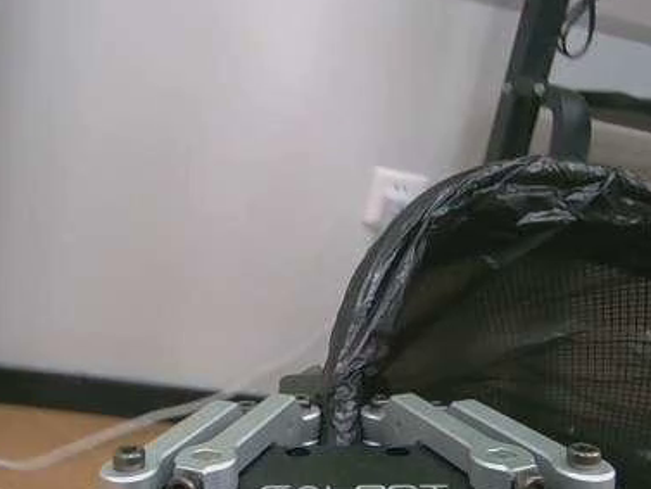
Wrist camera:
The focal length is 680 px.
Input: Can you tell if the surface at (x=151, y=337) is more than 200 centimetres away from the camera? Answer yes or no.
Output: No
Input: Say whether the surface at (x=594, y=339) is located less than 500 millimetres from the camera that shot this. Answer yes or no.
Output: Yes
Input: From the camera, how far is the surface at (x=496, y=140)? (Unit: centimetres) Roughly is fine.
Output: I'd say 87 centimetres.
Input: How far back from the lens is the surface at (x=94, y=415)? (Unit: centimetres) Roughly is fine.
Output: Roughly 97 centimetres.
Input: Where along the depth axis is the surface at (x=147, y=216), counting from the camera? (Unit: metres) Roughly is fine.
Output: About 0.93 metres from the camera.
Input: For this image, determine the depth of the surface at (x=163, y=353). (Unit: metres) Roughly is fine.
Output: Somewhere near 0.98 metres.
